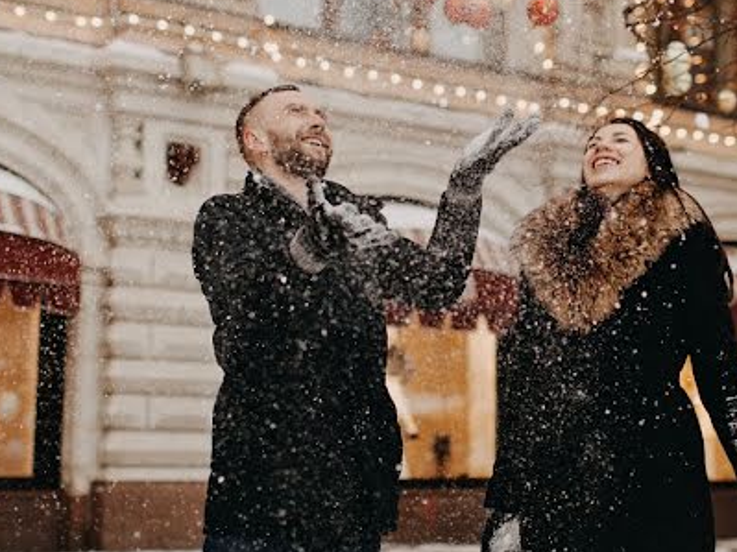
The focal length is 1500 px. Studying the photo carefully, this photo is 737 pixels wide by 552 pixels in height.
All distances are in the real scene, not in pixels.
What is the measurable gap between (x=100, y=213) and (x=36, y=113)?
105cm

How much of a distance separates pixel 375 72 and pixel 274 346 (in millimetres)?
11859

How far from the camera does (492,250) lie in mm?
15088

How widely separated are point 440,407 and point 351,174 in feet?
9.10

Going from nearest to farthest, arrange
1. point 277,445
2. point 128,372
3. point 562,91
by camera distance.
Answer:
1. point 277,445
2. point 128,372
3. point 562,91

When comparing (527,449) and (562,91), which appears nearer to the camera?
(527,449)

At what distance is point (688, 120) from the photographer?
1748 cm

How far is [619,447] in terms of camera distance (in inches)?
144

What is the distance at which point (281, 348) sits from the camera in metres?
3.47

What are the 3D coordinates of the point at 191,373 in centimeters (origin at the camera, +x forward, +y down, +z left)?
(1376, 89, 161)

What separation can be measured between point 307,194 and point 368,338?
0.37 m

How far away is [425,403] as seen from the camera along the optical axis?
15870 millimetres

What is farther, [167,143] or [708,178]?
[708,178]

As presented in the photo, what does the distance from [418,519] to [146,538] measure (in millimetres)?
3079

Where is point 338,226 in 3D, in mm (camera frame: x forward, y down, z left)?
(3389, -113, 66)

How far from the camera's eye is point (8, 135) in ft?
43.4

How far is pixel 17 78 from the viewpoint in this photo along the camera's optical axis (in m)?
13.3

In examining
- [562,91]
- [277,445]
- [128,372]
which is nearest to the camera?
[277,445]

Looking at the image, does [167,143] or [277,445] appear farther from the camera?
[167,143]

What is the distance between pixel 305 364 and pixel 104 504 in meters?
10.2

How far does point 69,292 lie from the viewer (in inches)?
507

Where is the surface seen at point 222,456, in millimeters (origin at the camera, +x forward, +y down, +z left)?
(3499, 416, 336)

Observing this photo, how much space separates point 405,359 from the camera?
51.9 feet
